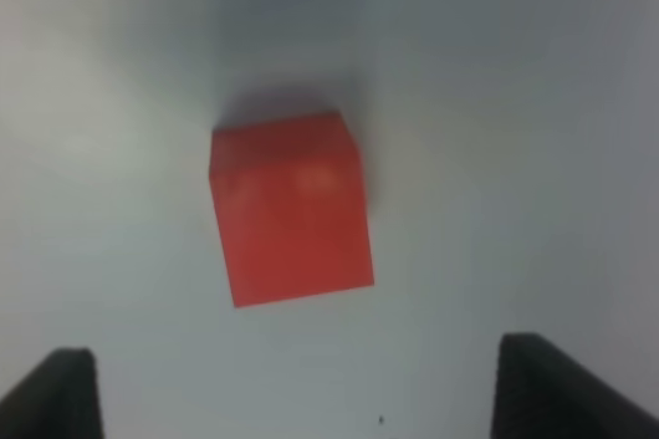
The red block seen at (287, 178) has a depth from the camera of 19.2 centimetres.
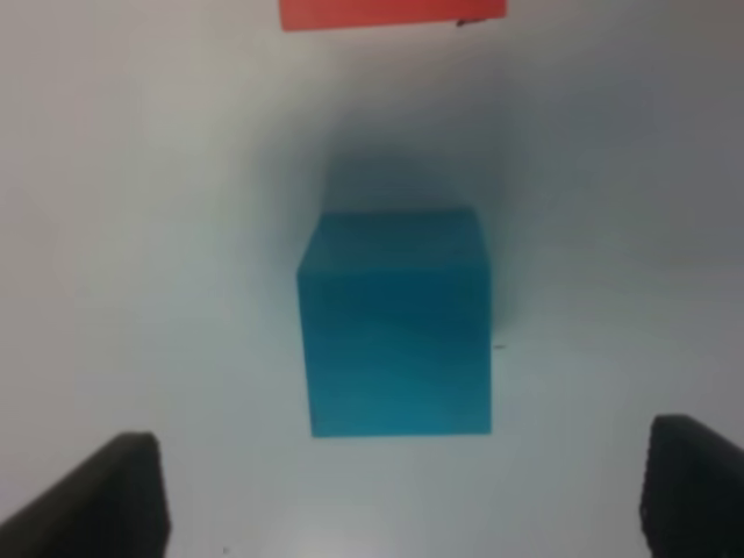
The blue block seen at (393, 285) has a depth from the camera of 14.4 centimetres.
